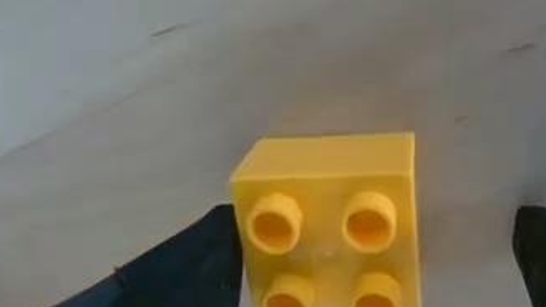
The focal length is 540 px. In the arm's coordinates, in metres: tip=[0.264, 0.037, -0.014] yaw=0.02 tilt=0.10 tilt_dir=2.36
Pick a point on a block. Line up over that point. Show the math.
Block: at (324, 188)
Where the gripper would land: (376, 235)
Gap right in the image ≈ -0.009 m
Gap up in the image ≈ 0.016 m
Image right, in the arm's axes = (cos(yaw), sin(yaw)) = (cos(0.02), sin(0.02)) = (1.000, 0.020)
Image up, in the arm's axes = (-sin(yaw), cos(yaw)) = (-0.020, 1.000)
Move = gap right × image right + gap up × image up = -0.009 × (1.000, 0.020) + 0.016 × (-0.020, 1.000) = (-0.009, 0.016) m
Target = tip + move = (0.264, 0.037) + (-0.009, 0.016) = (0.255, 0.053) m
Length of the move = √((-0.009)² + 0.016²) = 0.018 m
Lined up before the move (within 0.02 m)? 0.018 < 0.02, so yes
